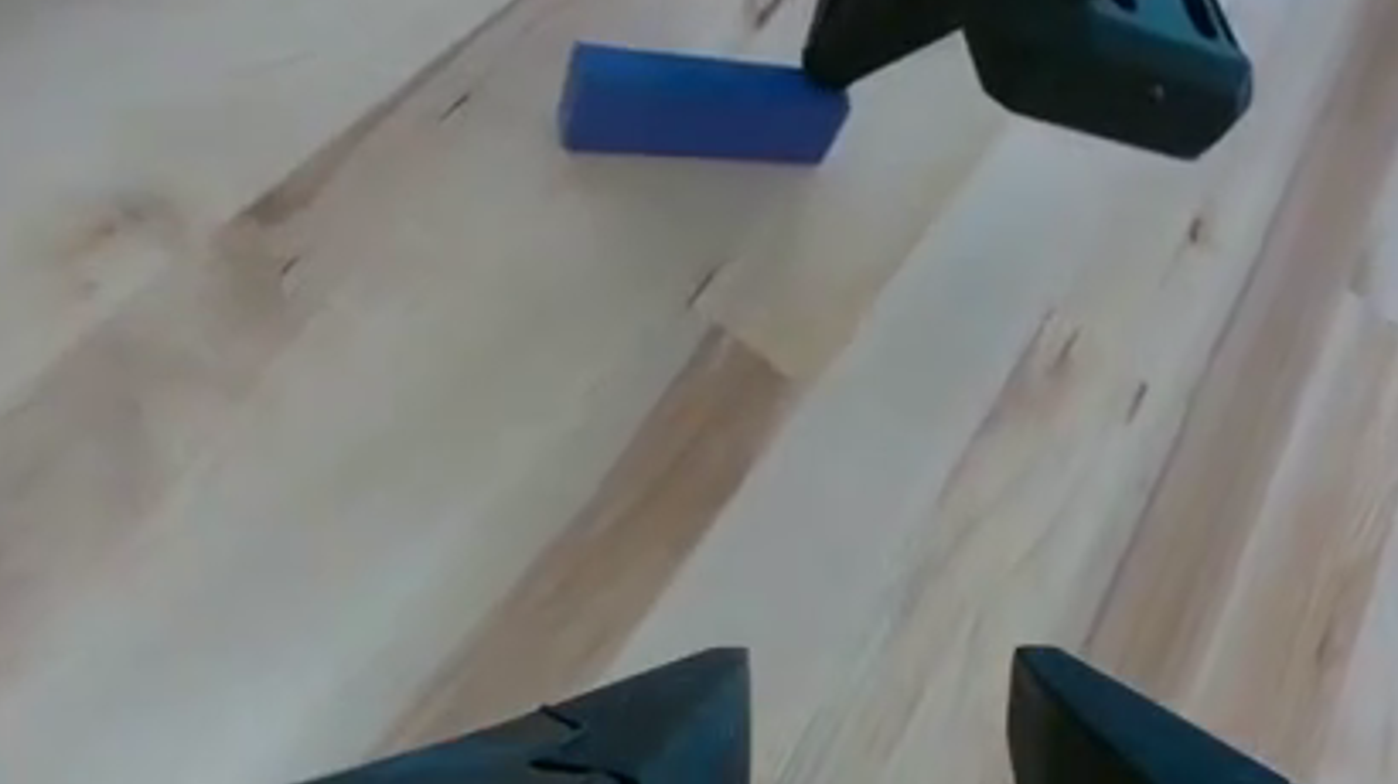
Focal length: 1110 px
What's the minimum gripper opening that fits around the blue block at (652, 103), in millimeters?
25 millimeters.

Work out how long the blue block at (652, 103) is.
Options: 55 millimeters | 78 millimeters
78 millimeters

